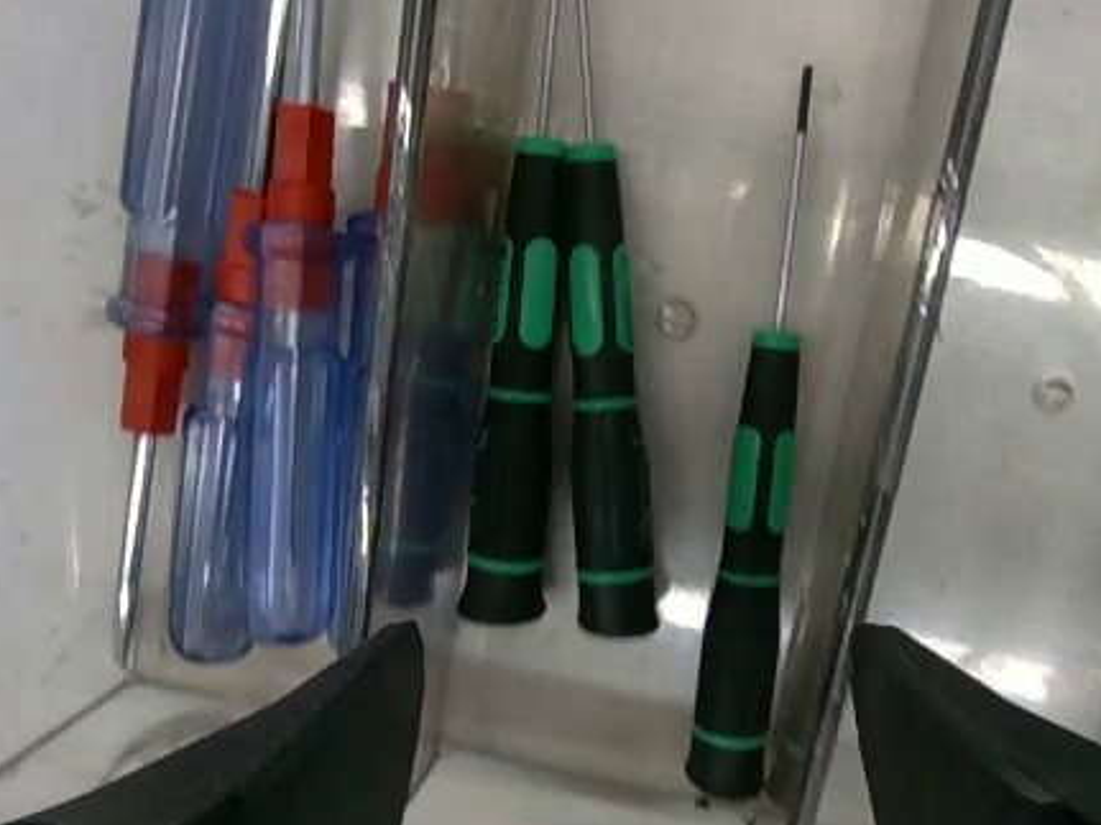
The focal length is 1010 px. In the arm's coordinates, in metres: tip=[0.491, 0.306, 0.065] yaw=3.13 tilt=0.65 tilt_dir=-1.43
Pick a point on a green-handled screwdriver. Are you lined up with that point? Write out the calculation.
Green-handled screwdriver: at (744, 611)
Where the gripper would land if it went straight down: (674, 534)
Error right in the image: about 0.015 m
Error up in the image: about -0.014 m
Image right, in the arm's axes = (cos(yaw), sin(yaw)) = (cos(3.13), sin(3.13)) = (-1.000, 0.012)
Image up, in the arm's axes = (-sin(yaw), cos(yaw)) = (-0.012, -1.000)
Move = error right * image right + error up * image up = 0.015 * (-1.000, 0.012) + (-0.014) * (-0.012, -1.000) = (-0.015, 0.014) m
Goal = tip + move = (0.491, 0.306) + (-0.015, 0.014) = (0.476, 0.320) m
Distance to move = sqrt((-0.015)^2 + 0.014^2) = 0.021 m
Lined up (within 0.02 m)? 0.021 >= 0.02, so no
